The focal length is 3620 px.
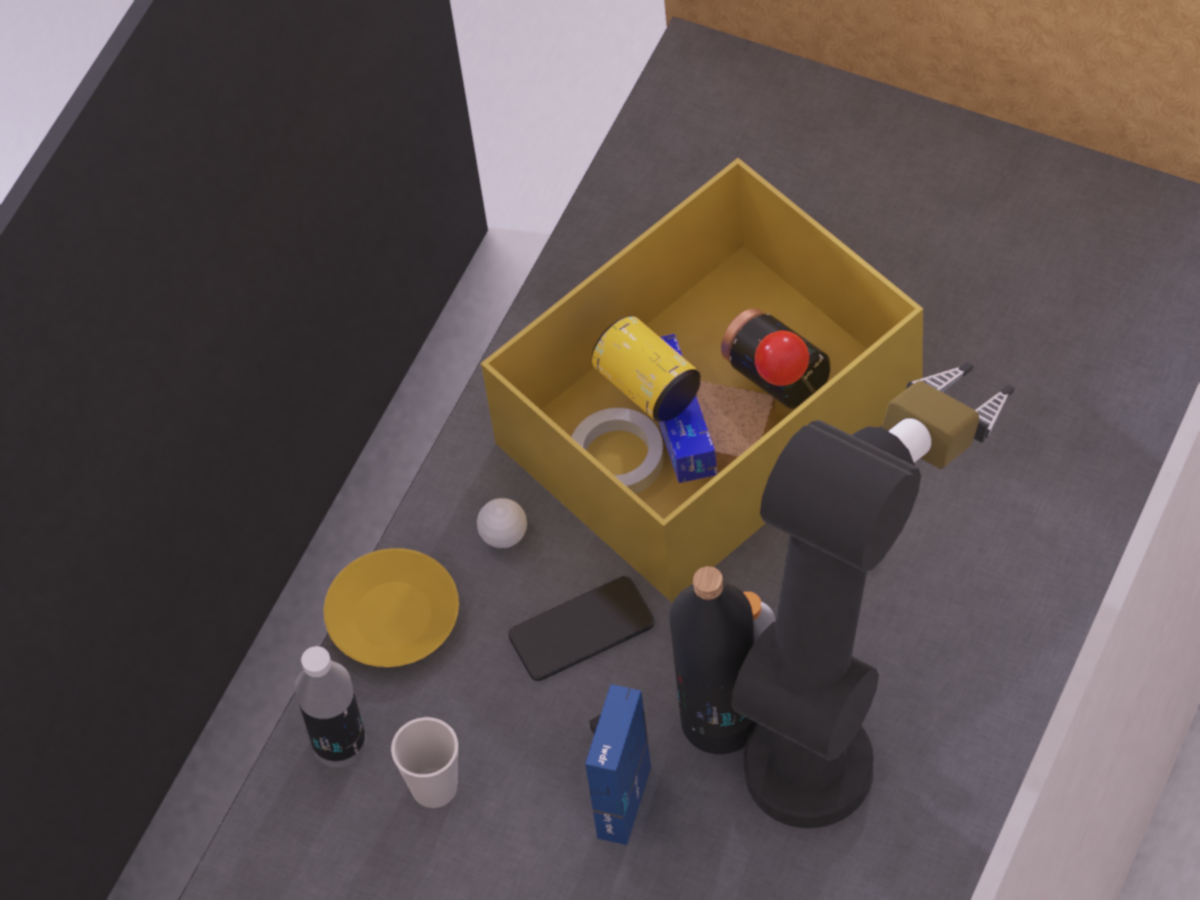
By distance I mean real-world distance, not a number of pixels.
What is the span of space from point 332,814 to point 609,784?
0.348 metres

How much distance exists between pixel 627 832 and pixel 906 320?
0.657 metres

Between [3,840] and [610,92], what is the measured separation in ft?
5.202

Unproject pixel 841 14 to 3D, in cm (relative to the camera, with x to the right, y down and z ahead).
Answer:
(29.2, -52.6, 437.2)

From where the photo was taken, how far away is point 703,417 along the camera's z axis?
410.2 cm

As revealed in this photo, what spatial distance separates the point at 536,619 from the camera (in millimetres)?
4075

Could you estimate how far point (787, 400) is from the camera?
4.117 meters

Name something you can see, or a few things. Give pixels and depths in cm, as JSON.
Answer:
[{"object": "bottle", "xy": [330, 709], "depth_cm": 388.9}, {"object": "can", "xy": [646, 369], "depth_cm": 405.9}]

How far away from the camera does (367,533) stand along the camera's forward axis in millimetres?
4942

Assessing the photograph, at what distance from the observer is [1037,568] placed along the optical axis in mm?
4073

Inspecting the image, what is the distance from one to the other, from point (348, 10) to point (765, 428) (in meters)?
0.779

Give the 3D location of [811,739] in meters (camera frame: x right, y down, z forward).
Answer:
(0.219, 0.300, 3.755)

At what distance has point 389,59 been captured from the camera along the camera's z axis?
182.06 inches

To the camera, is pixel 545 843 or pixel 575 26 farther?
pixel 575 26

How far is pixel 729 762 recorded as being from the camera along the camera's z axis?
397.2 centimetres

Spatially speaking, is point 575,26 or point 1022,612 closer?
point 1022,612

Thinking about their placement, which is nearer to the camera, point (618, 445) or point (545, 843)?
point (545, 843)

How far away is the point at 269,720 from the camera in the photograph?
4.800 metres
